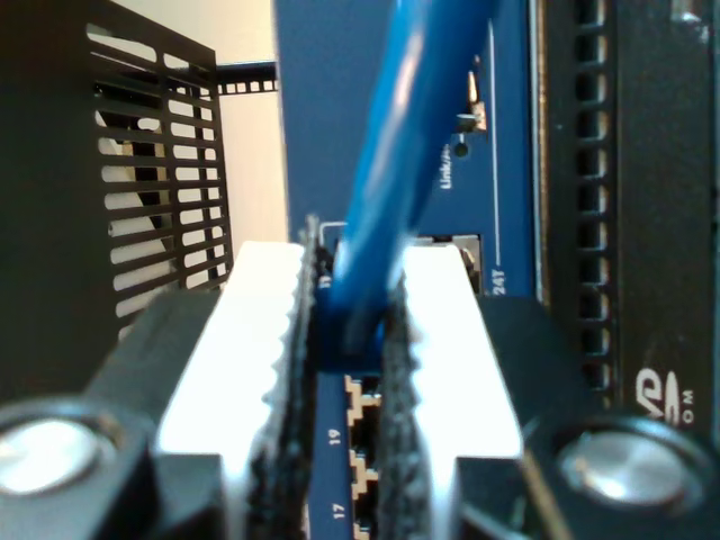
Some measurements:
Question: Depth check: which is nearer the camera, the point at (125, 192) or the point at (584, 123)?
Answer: That would be the point at (584, 123).

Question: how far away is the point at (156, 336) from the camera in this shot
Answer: Maybe 8.2 cm.

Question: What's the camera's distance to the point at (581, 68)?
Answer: I'd say 10.6 cm.

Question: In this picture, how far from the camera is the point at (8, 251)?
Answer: 28.3 cm or so.

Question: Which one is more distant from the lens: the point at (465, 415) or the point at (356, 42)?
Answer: My answer is the point at (356, 42).

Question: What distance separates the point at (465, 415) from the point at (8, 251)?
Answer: About 26.6 cm apart.

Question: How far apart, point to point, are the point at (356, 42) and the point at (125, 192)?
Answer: Around 29.2 cm, point to point.

